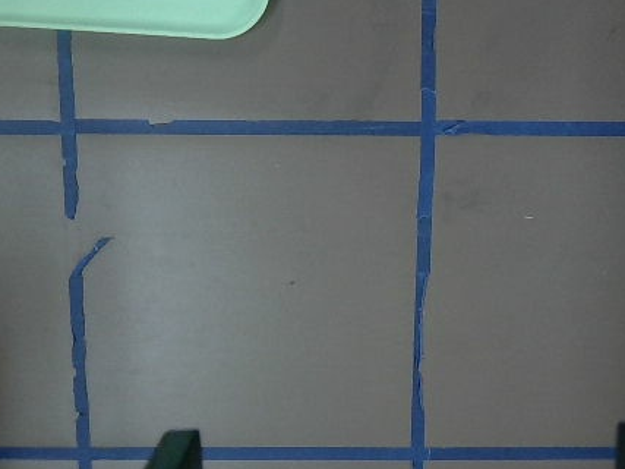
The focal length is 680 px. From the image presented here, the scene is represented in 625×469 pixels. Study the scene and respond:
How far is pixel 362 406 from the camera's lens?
48.3cm

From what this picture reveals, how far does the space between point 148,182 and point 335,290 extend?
0.15 meters

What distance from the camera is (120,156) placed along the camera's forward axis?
1.509ft

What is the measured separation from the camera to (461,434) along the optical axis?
0.48m

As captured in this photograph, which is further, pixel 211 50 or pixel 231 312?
pixel 231 312

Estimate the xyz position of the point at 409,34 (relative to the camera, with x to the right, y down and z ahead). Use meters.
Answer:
(0.063, -0.131, 0.438)

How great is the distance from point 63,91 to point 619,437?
0.41 metres

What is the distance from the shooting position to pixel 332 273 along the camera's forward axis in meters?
0.47

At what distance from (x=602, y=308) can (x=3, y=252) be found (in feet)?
1.35

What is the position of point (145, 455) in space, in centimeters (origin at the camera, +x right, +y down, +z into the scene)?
(-11.7, 15.5, 49.5)

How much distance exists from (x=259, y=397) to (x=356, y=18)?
0.877 ft

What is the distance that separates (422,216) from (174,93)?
7.26 inches

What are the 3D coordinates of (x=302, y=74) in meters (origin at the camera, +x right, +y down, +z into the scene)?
(-0.007, -0.106, 0.445)

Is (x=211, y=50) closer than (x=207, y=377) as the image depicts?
Yes

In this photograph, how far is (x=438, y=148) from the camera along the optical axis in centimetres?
45.0

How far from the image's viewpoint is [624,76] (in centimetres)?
43.6

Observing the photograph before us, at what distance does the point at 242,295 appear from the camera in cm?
47.3

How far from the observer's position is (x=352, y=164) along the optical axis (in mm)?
454

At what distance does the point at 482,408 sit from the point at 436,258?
11.2 centimetres

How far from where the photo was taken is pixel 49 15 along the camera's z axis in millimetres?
443

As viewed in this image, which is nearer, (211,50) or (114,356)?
(211,50)
